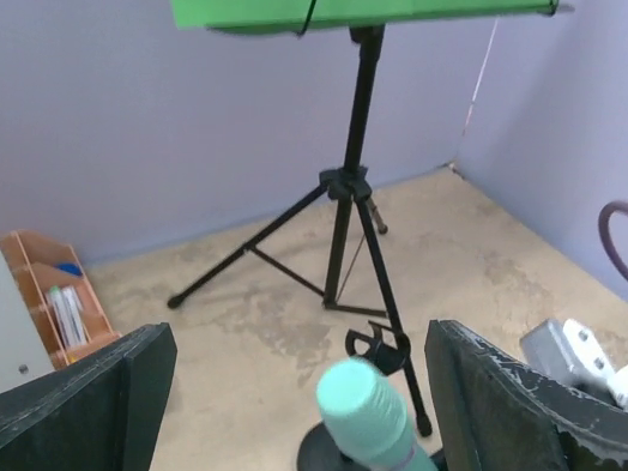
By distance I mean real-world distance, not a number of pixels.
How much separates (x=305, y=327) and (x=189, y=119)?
35.8 centimetres

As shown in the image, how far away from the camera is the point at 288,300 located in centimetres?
79.3

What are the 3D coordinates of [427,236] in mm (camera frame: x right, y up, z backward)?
(209, -3, -947)

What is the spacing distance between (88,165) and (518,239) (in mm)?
751

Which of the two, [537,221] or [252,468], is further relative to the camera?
[537,221]

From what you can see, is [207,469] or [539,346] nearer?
[539,346]

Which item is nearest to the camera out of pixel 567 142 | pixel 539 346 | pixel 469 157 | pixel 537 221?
pixel 539 346

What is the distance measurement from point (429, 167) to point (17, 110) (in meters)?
0.806

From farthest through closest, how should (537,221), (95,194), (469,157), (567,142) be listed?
(469,157), (537,221), (567,142), (95,194)

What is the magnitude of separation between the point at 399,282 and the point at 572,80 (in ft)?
1.544

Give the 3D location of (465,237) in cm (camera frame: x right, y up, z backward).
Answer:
(28.3, -0.5, -95.3)

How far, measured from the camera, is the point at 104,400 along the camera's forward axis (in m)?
0.103

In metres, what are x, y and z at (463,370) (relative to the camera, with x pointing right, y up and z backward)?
(0.036, -0.033, -0.123)

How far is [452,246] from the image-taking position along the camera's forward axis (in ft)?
3.059

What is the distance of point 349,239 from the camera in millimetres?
917

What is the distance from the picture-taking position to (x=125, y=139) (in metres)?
0.753

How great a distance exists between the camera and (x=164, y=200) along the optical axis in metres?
0.845

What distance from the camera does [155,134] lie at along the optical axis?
77.2cm

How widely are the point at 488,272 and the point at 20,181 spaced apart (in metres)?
0.734

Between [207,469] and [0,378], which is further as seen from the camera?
[207,469]

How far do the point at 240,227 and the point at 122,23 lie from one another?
0.381 m

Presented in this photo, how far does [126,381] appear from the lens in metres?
0.113

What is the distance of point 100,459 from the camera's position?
10.1 cm
